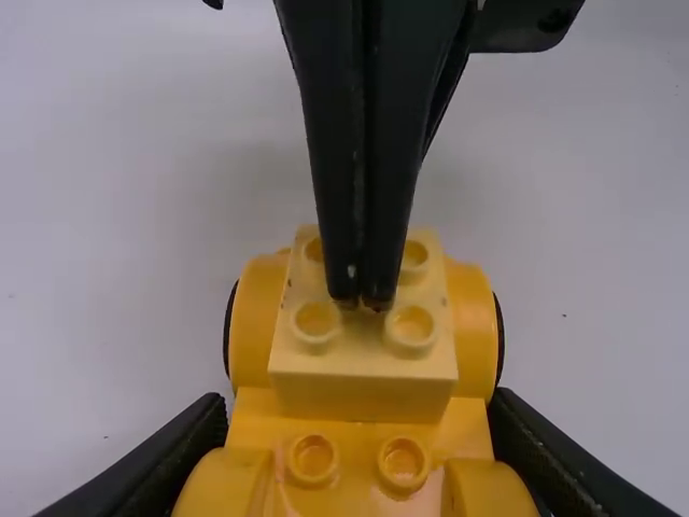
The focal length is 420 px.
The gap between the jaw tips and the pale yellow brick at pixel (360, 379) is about 25 mm.
